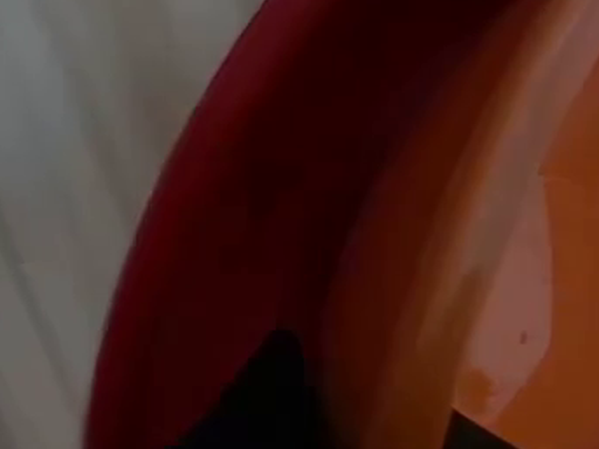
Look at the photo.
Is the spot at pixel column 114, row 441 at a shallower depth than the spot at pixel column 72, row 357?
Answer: Yep
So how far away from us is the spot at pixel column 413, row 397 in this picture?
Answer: Roughly 6.7 centimeters from the viewpoint.
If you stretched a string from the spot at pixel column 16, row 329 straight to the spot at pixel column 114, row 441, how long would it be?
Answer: Approximately 10.3 centimeters.
